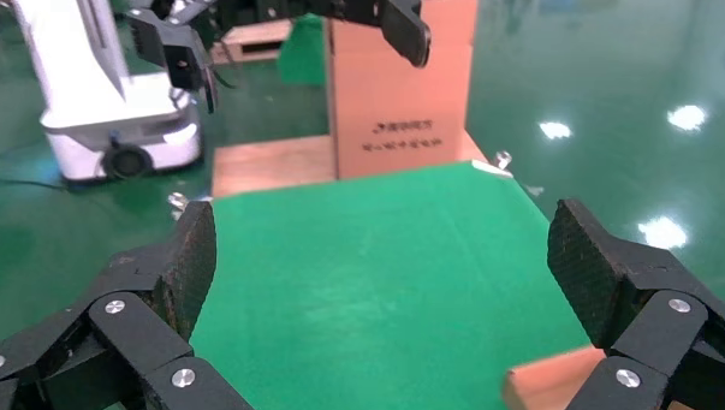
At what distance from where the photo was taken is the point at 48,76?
1.79m

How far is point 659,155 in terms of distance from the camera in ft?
6.20

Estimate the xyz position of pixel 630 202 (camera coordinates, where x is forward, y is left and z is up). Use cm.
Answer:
(168.5, -85.5, 0.8)

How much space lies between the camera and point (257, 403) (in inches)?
23.33

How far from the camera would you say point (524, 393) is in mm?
595

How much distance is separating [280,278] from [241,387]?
179 mm

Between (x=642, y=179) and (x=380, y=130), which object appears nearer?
(x=380, y=130)

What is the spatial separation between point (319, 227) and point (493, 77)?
1.82 m

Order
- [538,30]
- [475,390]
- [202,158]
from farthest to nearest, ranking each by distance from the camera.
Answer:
[538,30] > [202,158] > [475,390]

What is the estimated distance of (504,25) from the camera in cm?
291.8

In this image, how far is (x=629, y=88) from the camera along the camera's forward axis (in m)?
2.29

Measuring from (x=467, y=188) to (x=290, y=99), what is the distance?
166.7 centimetres

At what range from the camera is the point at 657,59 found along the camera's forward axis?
8.271 ft

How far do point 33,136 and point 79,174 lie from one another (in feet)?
1.78

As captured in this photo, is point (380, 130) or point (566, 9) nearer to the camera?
point (380, 130)

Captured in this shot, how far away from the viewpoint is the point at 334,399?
1.955 feet

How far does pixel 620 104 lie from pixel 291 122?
138.9 centimetres

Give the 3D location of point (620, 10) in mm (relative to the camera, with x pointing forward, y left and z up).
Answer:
(3082, -1527, 1153)

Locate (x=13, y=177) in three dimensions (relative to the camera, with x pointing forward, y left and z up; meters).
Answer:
(2.012, 1.368, 0.108)

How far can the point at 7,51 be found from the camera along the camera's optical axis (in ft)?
10.23

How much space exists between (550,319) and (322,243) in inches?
13.38

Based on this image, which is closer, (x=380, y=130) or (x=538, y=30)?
(x=380, y=130)

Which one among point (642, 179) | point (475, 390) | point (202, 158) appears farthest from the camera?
point (202, 158)
